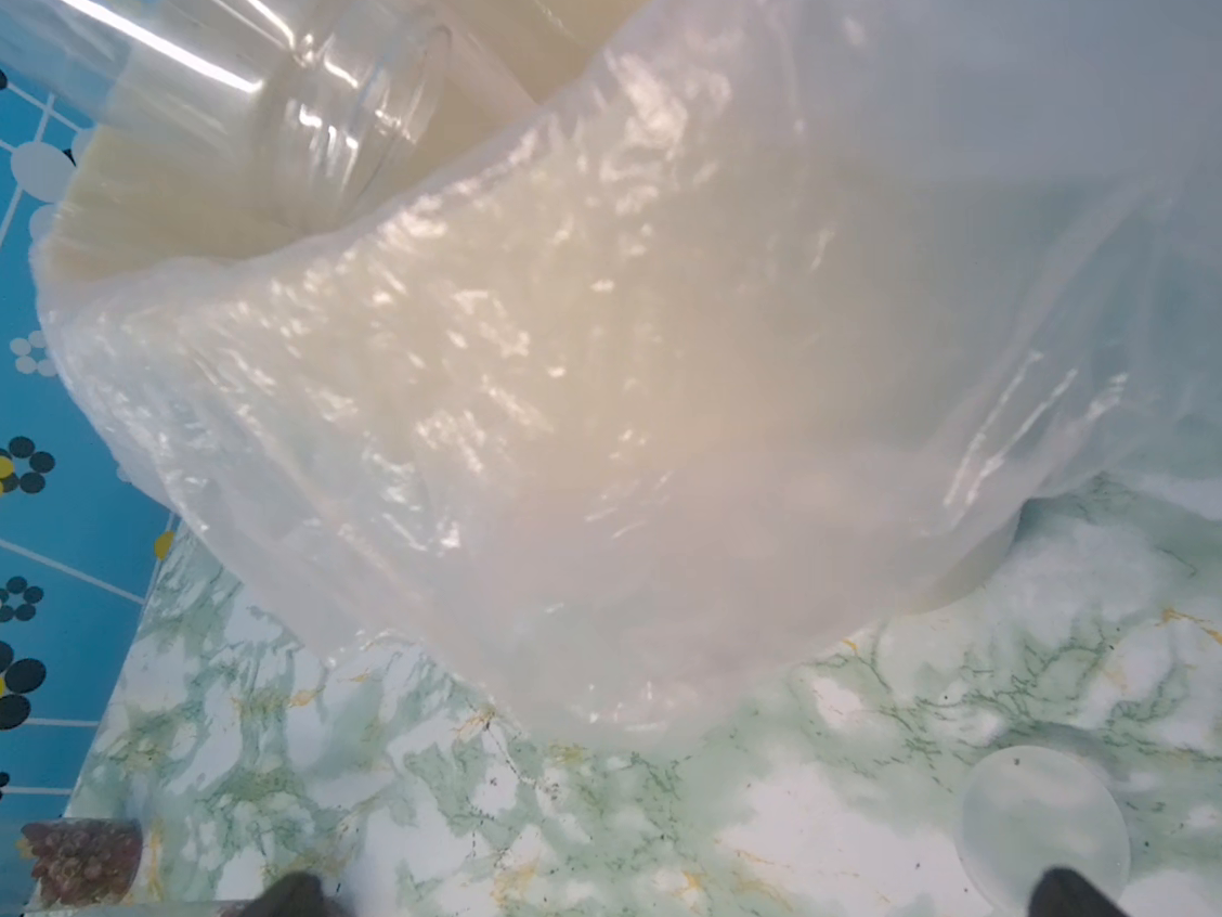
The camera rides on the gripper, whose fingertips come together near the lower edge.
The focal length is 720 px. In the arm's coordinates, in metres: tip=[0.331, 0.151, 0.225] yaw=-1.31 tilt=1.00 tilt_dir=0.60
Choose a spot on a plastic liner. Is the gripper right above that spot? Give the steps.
Plastic liner: pixel (607, 424)
Going straight down, the gripper lands at: (937, 893)
Offset right in the image ≈ 0.004 m
Offset up in the image ≈ 0.056 m
Image right, in the arm's axes = (cos(yaw), sin(yaw)) = (cos(-1.31), sin(-1.31)) = (0.258, -0.966)
Image up, in the arm's axes = (-sin(yaw), cos(yaw)) = (0.966, 0.258)
Move = offset right × image right + offset up × image up = 0.004 × (0.258, -0.966) + 0.056 × (0.966, 0.258) = (0.055, 0.011) m
Goal = tip + move = (0.331, 0.151) + (0.055, 0.011) = (0.386, 0.162) m
Length of the move = √(0.055² + 0.011²) = 0.056 m
Lined up (within 0.02 m)? 0.056 ≥ 0.02, so no
